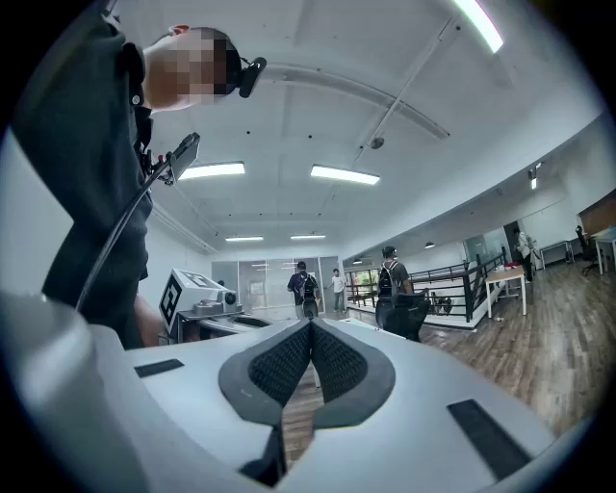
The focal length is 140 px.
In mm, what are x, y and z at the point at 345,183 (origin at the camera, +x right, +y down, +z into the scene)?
(844, -1529, 3438)

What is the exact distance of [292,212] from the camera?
4.588 m

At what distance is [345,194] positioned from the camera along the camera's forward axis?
3.907 meters

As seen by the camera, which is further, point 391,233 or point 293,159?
point 391,233

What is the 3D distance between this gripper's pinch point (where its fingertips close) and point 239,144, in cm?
296.4

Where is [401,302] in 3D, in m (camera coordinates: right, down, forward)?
(0.753, 0.488, 1.049)

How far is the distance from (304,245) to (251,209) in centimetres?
244.1

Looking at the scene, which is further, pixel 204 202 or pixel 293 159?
pixel 204 202

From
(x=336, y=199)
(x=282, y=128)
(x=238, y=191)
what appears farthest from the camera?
(x=336, y=199)

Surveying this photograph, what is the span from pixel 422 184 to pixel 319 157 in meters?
2.225

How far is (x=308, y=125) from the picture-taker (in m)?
1.958

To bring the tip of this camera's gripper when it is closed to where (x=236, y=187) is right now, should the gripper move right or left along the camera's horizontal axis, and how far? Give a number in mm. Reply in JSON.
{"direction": "left", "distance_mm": 1801}

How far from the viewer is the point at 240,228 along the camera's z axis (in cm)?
528.3

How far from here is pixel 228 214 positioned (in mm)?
4181

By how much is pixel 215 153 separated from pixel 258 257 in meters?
3.846

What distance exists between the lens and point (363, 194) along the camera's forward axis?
389.7 cm

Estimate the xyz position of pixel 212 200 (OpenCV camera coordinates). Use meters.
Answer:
(-2.705, -1.189, 3.428)

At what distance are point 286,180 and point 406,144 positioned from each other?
2676 mm

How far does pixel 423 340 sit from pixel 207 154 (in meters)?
5.053

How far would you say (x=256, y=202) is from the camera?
3.850 m

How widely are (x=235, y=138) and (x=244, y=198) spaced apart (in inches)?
71.55

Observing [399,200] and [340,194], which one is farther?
[340,194]

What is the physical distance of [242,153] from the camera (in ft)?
7.535

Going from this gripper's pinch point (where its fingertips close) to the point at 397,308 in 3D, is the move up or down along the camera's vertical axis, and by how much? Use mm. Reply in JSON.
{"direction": "down", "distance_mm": 492}

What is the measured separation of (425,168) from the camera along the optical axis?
2.327 meters

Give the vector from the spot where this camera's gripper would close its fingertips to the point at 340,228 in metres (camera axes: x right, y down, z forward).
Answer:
(1.230, -0.715, 5.950)

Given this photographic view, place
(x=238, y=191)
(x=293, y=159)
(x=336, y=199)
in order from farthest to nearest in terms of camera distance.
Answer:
(x=336, y=199), (x=238, y=191), (x=293, y=159)
